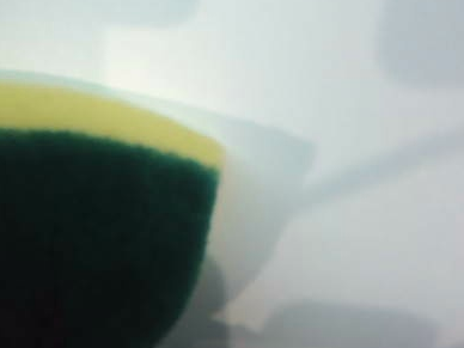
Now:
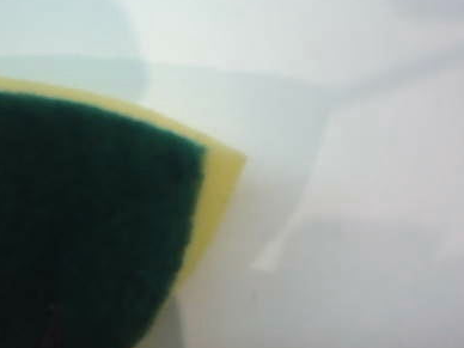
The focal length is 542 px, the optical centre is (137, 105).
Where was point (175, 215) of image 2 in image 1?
moved
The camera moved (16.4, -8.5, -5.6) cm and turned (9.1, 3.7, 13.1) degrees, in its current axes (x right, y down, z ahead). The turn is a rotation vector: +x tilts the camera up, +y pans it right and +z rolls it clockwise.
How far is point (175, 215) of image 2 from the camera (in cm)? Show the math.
Match in image 1: it moved, so can't triangulate
Depth ≈ 11.5 cm
